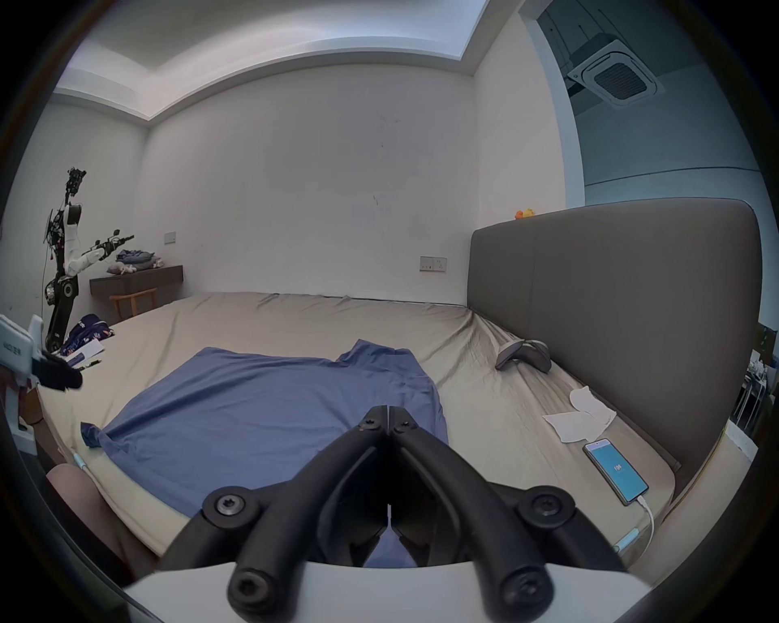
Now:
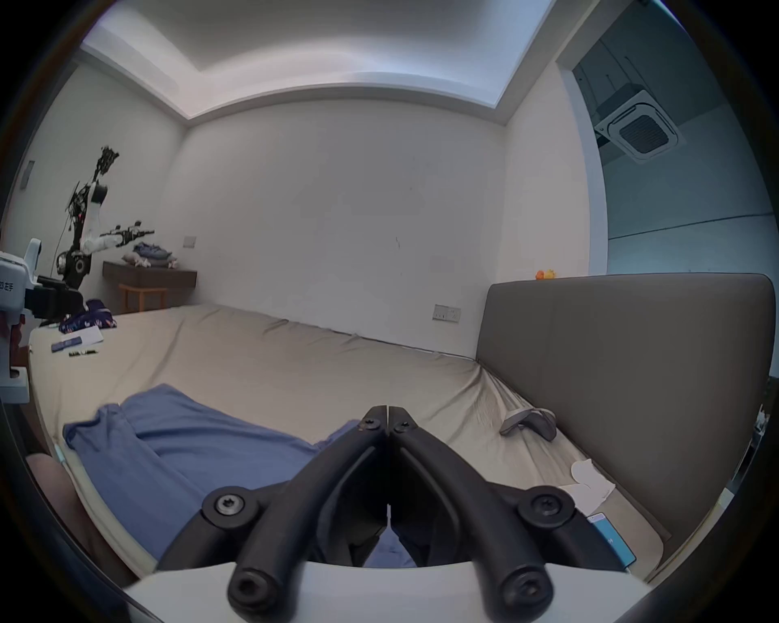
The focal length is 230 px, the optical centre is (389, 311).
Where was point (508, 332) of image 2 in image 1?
[495, 274]
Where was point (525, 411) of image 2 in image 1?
[516, 343]
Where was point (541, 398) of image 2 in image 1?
[532, 333]
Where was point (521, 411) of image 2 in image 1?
[512, 343]
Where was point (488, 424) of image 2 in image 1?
[483, 361]
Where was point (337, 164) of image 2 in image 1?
[305, 134]
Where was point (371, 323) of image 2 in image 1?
[360, 282]
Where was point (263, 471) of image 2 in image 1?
[269, 427]
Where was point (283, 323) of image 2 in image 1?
[274, 297]
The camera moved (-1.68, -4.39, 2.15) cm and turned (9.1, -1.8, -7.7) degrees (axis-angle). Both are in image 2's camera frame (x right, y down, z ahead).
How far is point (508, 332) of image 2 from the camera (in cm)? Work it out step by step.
In image 1: (495, 274)
Lens distortion: too large to triangulate
Depth ≈ 102.1 cm
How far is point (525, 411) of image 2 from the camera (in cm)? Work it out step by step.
In image 1: (516, 343)
Lens distortion: too large to triangulate
Depth ≈ 51.5 cm
